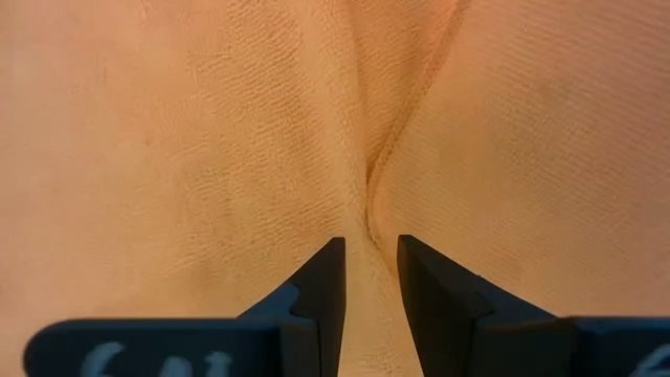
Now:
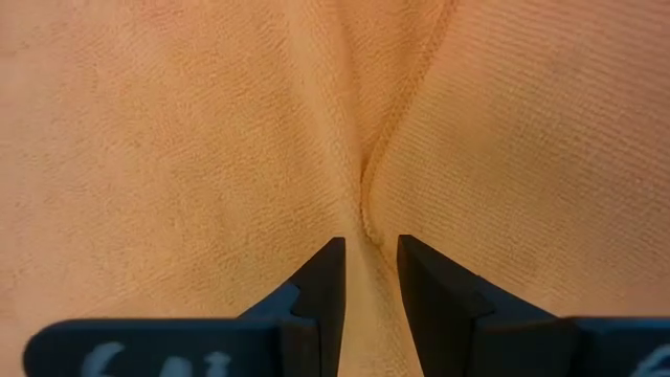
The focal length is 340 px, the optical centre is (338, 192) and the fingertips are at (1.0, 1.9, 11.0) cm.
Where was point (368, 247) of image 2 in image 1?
[369, 251]
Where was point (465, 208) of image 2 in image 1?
[463, 212]
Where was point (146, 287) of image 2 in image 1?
[152, 283]
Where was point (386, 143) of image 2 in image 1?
[389, 153]
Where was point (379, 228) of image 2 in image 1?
[381, 229]
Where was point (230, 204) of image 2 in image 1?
[238, 204]
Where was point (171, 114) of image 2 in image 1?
[182, 114]
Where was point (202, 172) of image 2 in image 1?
[211, 172]
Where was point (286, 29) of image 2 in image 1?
[299, 38]
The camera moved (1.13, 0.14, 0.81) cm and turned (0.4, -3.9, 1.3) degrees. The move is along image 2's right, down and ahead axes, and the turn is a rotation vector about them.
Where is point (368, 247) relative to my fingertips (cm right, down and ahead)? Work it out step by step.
Match in image 1: (369, 251)
Lens distortion: small
Corrected for the turn = (369, 251) rotated by (-0.4, 3.9, -1.3) degrees = (394, 253)
Shift in x = 394 − 368 = 26 px
Pixels from centre = 394 − 338 = 56 px
Depth = (focal length × move right − pixels from centre × move ahead) / shift = (340 × 1.13 − 56 × 0.81) / 26 = (384.2 − 45.36) / 26 = 338.84 / 26 = 13.0 cm
Right of the camera = (x − centre x) × depth / focal length = (368 − 338) × 13.0 / 340 = 1.1 cm
Down from the camera = (y − centre y) × depth / focal length = (247 − 192) × 13.0 / 340 = 2.1 cm
From the fingertips = (right, down, depth) − fingertips = (1.1, 2.1, 13.0) − (1.0, 1.9, 11.0) = (0.1, 0.2, 2.0) cm
Would the fingertips close on that exact spot? no
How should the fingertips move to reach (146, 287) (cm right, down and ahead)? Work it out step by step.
Match in image 1: (152, 283)
Lens distortion: small
Corrected for the turn = (152, 283) rotated by (-0.4, 3.9, -1.3) degrees = (183, 286)
Shift in x = 183 − 146 = 37 px
Pixels from centre = 183 − 338 = -155 px
Depth = (focal length × move right − pixels from centre × move ahead) / shift = (340 × 1.13 − (-155) × 0.81) / 37 = (384.2 − (-125.55)) / 37 = 509.75 / 37 = 13.8 cm
Right of the camera = (x − centre x) × depth / focal length = (146 − 338) × 13.8 / 340 = -7.8 cm
Down from the camera = (y − centre y) × depth / focal length = (287 − 192) × 13.8 / 340 = 3.9 cm
From the fingertips = (right, down, depth) − fingertips = (-7.8, 3.9, 13.8) − (1.0, 1.9, 11.0) = (-8.8, 2.0, 2.8) cm
Would the fingertips close on that exact spot? no
